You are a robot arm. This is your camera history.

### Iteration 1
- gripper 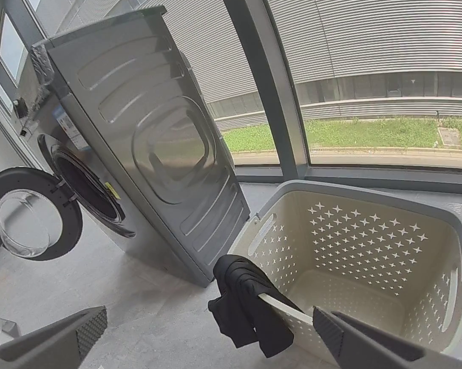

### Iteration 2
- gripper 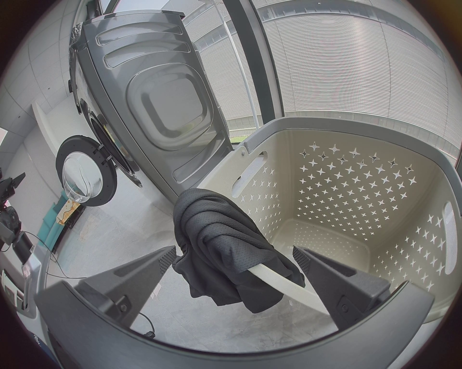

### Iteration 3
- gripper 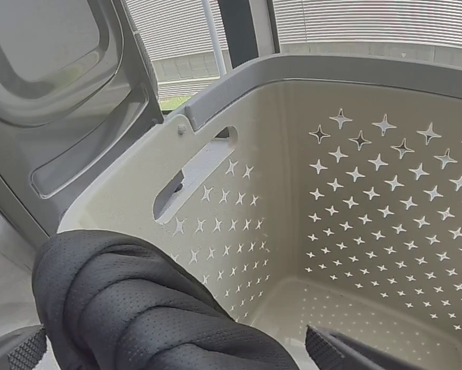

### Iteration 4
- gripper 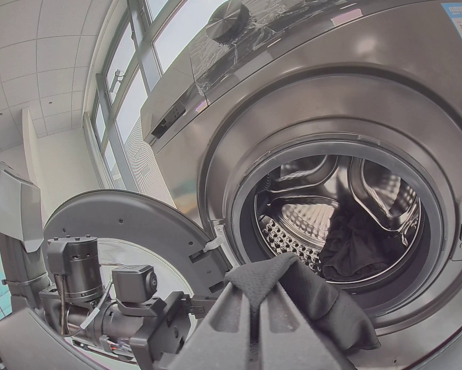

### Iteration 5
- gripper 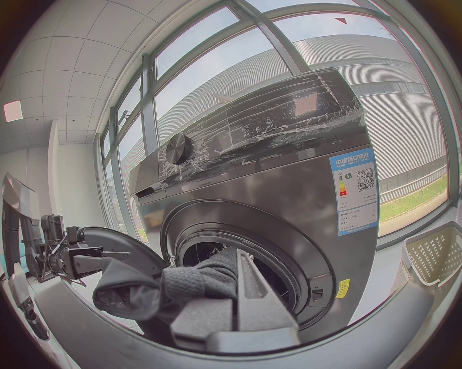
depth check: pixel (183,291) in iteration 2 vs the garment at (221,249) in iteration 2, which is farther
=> pixel (183,291) in iteration 2
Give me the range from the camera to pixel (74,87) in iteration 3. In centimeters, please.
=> 35.1
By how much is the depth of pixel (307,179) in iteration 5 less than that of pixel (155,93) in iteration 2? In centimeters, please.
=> 11.2
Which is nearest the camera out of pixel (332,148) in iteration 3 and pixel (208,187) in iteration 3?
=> pixel (208,187) in iteration 3
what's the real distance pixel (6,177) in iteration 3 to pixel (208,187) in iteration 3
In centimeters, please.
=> 25.8
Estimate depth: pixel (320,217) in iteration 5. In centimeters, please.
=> 14.5
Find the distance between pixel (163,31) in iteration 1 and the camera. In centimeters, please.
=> 53.0
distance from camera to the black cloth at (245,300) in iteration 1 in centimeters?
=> 34.1
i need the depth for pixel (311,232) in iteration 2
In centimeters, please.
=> 35.6
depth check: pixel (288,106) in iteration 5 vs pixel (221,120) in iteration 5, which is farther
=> pixel (221,120) in iteration 5
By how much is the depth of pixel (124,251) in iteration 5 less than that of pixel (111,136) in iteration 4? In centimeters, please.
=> 208.4
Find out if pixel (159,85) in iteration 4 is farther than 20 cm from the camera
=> Yes
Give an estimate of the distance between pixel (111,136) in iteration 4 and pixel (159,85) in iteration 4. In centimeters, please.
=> 280.9
